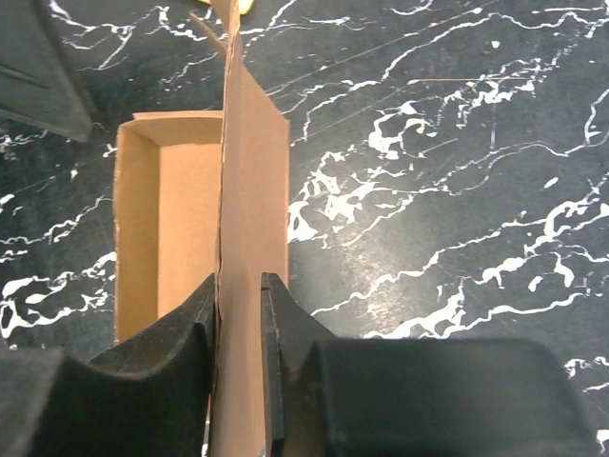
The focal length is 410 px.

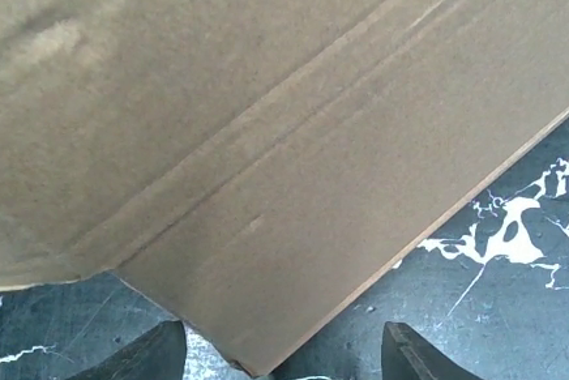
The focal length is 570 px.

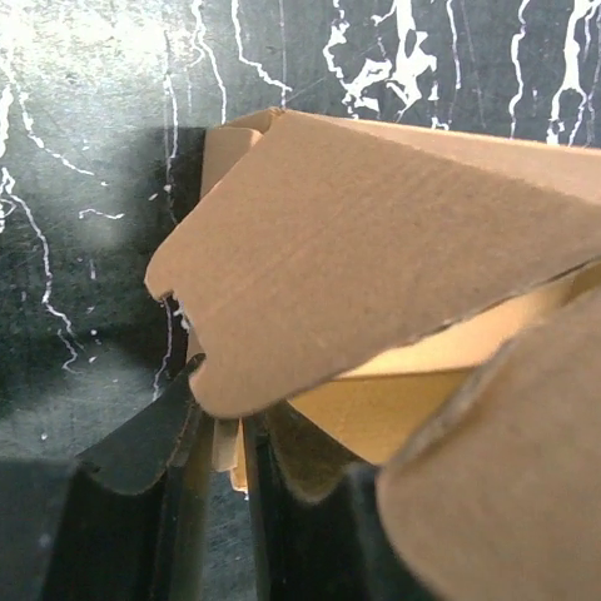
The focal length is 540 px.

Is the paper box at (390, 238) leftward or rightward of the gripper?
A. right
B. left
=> A
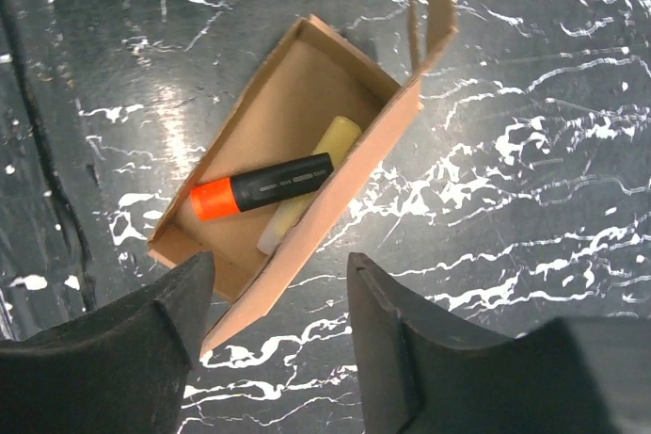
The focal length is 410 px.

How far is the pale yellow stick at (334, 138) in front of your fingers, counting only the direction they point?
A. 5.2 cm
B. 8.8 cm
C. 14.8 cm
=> C
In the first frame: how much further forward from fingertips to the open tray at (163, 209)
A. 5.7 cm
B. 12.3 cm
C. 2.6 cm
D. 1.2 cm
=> B
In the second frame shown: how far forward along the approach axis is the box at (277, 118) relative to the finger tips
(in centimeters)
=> 1.0 cm
